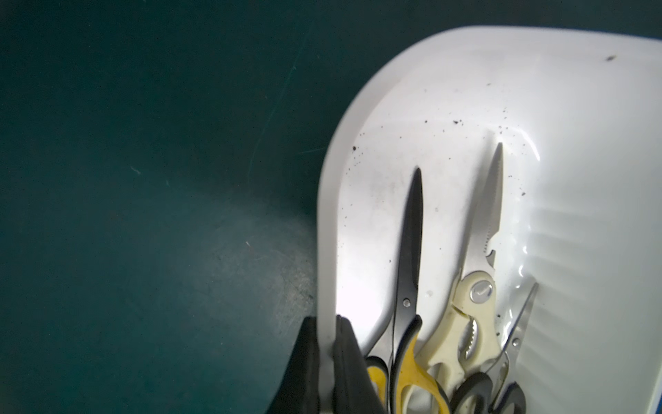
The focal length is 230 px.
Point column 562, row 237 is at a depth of 14.2 centimetres.
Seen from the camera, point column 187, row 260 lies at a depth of 14.3 centimetres.
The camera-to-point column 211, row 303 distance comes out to 14.9 centimetres.
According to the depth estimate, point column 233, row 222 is 14.1 centimetres from the camera.
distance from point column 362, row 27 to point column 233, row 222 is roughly 12.8 centimetres
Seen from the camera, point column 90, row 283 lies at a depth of 14.0 centimetres.
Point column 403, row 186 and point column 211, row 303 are 14.0 centimetres apart.
